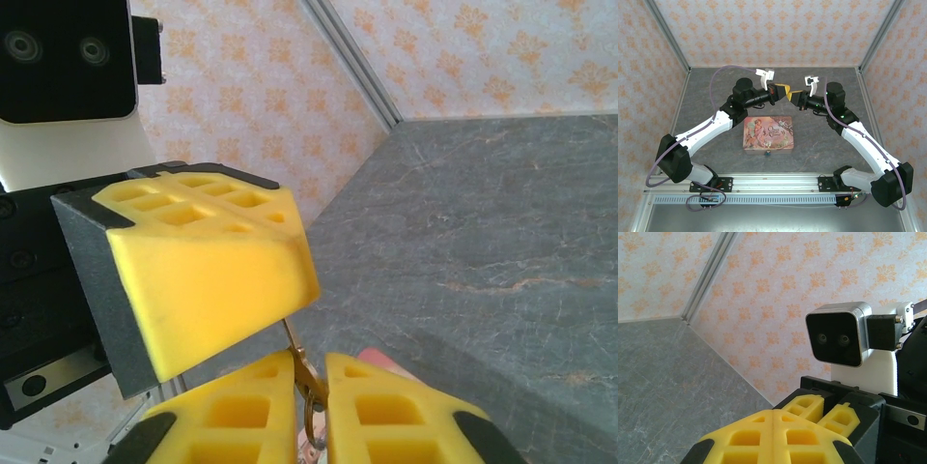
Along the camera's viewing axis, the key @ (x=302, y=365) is 9 cm out.
